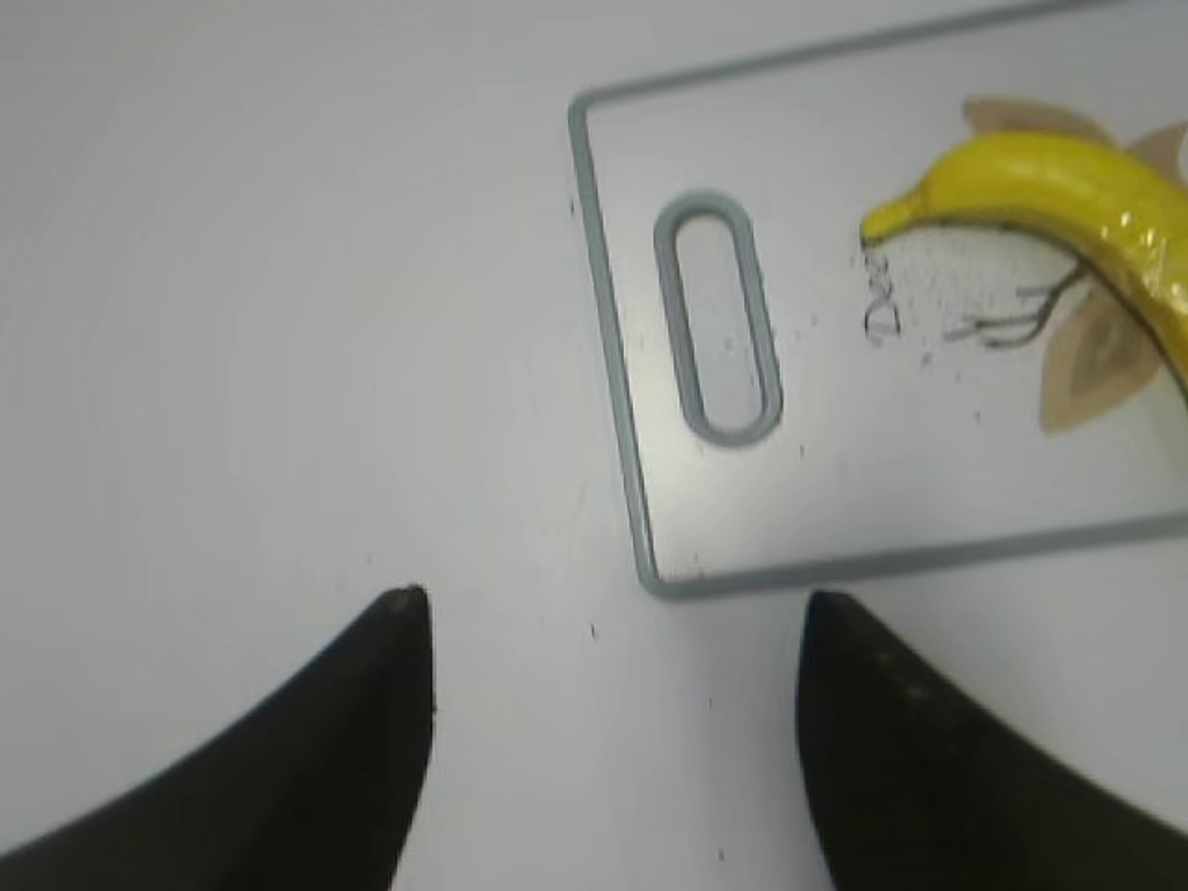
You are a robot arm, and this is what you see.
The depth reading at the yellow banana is 31.9 centimetres.
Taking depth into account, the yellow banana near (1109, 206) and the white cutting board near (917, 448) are 10.5 centimetres apart.
